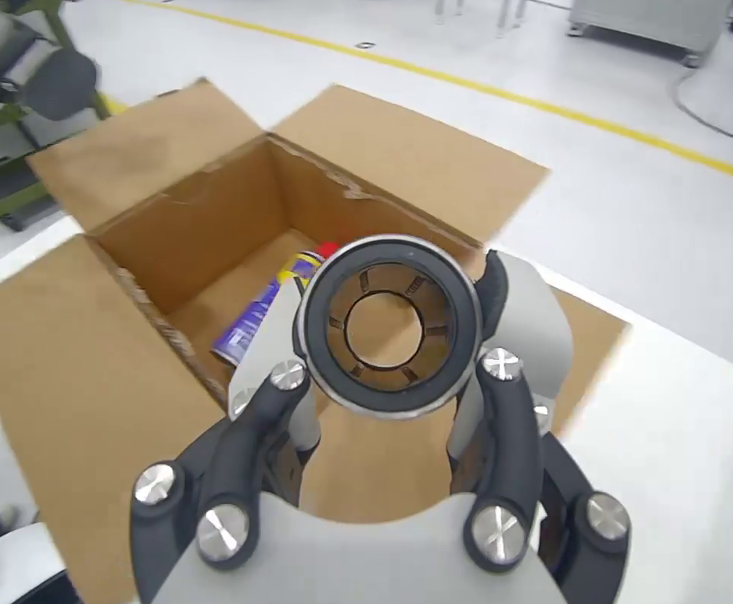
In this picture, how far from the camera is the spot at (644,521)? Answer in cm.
around 32.7 cm
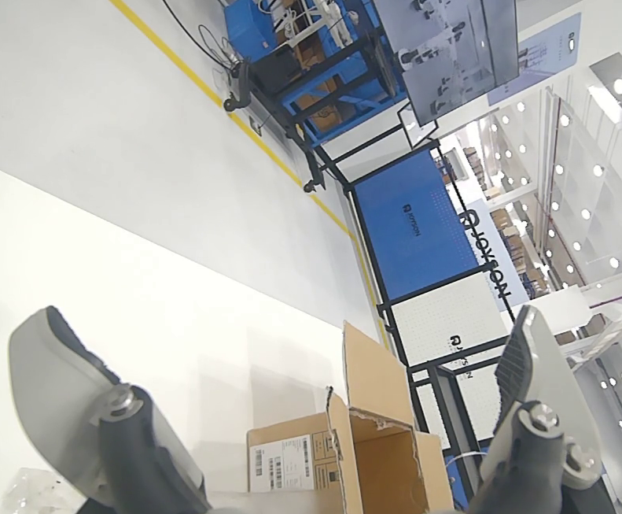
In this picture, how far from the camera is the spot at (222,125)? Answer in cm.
around 238.1 cm
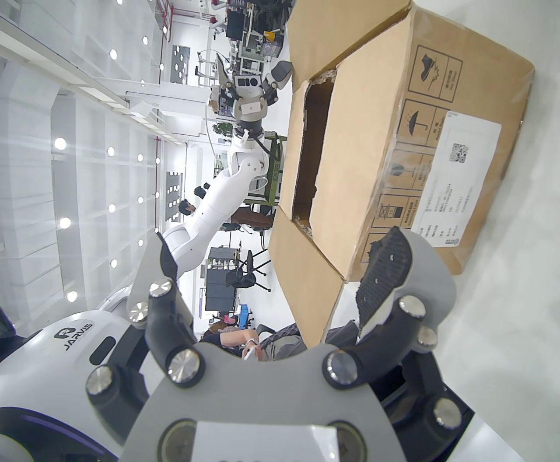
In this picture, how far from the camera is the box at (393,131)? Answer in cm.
around 15.9 cm
